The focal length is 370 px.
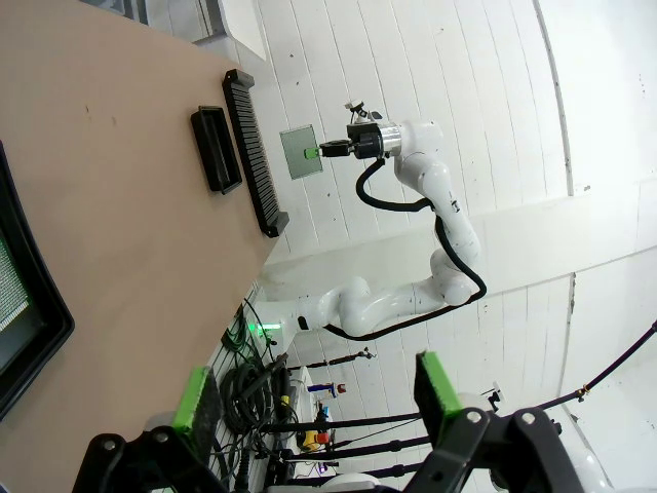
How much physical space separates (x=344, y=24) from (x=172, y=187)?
1.882m

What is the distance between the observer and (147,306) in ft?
1.478

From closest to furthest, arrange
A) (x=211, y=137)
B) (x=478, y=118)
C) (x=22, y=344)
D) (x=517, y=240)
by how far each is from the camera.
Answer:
(x=22, y=344) → (x=211, y=137) → (x=478, y=118) → (x=517, y=240)

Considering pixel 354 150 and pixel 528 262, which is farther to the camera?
pixel 528 262

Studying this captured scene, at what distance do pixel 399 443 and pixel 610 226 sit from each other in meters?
2.328

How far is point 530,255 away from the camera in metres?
2.273

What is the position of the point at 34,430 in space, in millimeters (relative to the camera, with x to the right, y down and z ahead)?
(-253, 156, 220)

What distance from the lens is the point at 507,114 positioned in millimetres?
2010

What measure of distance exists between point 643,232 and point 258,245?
2946 mm

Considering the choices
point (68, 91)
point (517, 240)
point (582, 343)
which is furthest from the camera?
point (582, 343)

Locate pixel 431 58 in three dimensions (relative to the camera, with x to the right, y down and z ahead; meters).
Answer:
(0.625, -1.151, 1.949)

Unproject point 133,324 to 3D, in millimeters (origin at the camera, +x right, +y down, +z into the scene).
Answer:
(-240, 91, 414)

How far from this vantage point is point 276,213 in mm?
1126

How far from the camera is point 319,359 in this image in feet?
8.186

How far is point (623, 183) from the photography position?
2.066m

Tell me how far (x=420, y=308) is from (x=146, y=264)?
85.7cm

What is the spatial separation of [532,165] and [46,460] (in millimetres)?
2553

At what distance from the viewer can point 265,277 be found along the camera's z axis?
2.315 meters

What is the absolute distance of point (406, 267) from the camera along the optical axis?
7.369 ft

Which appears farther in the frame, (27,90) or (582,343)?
(582,343)

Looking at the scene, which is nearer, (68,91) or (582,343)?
(68,91)

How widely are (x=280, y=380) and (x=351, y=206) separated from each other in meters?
1.245

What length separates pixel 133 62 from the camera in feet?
1.602
